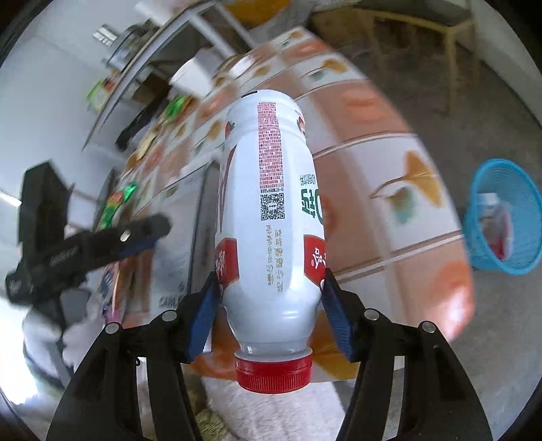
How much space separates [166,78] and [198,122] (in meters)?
2.00

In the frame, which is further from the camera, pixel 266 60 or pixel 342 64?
pixel 266 60

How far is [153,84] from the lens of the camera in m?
1.39

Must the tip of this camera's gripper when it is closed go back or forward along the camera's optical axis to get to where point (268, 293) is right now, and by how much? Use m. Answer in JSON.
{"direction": "back", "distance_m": 0.042}

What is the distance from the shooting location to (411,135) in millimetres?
143

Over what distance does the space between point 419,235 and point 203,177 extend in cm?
18.9

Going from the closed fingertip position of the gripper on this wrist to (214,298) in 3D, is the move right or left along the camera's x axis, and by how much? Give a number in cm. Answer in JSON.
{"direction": "left", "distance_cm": 2.9}

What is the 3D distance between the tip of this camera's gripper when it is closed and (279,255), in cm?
4.4

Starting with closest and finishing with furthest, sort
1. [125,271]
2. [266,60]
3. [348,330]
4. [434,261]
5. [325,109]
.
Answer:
[348,330], [434,261], [325,109], [125,271], [266,60]

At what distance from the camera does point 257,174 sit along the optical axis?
0.355 ft

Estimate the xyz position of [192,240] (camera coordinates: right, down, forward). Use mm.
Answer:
(-63, 13, 165)

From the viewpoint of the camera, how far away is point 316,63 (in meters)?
0.22

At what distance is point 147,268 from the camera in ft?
0.85

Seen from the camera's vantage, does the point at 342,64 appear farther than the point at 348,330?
Yes

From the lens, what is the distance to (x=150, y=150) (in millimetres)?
464

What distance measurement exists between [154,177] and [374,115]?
0.38 metres

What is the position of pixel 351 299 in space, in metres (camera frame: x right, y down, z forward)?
(0.037, 0.034, 0.085)

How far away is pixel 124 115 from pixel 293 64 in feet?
5.94

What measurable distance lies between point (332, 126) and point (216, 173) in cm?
11.8

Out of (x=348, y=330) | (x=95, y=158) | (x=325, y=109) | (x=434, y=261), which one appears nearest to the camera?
(x=348, y=330)

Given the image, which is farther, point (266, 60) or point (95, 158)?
point (95, 158)

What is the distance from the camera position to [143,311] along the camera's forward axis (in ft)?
0.77

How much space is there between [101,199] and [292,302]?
1.59 m

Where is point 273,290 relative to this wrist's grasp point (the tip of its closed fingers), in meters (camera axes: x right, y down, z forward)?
(0.001, -0.008, -0.042)

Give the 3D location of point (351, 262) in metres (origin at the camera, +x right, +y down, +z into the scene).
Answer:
(0.052, 0.024, 0.123)

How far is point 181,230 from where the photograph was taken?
0.586ft

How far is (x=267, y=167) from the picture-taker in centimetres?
10.9
